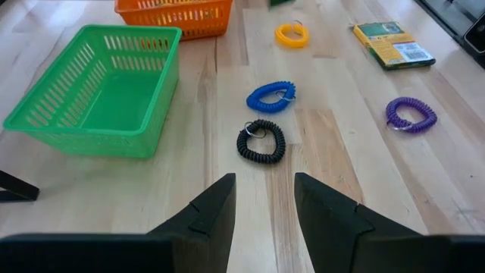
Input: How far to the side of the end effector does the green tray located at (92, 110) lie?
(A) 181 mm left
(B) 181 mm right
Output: A
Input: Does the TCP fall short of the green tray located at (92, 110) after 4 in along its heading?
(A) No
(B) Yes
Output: B
